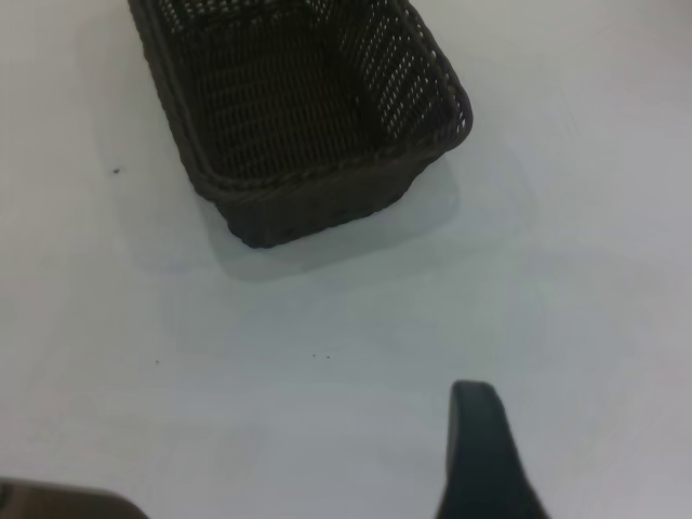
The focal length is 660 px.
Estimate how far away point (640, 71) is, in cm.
60.4
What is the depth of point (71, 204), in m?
0.514
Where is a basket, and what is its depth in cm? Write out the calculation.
Position in the image: (315, 211)
Endpoints: (172, 133), (438, 45)
Size in the image = √((438 − 172)² + (133 − 45)²) = 280 px
Actual size ≈ 18.9 cm
Distance from the camera = focal length × actual size ÷ size in the image = 660 × 18.9 ÷ 280 = 44.5 cm
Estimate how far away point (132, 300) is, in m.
0.474
